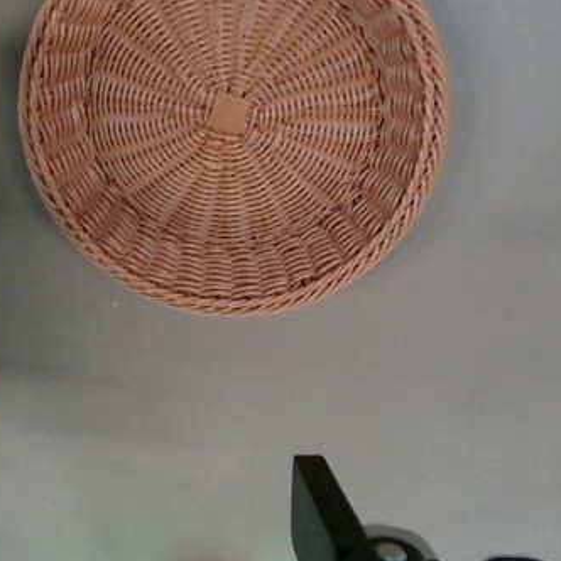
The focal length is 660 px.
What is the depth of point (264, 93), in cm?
47.8
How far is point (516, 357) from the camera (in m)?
0.547
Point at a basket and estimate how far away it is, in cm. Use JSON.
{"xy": [234, 87], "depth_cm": 47.9}
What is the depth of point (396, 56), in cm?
43.8
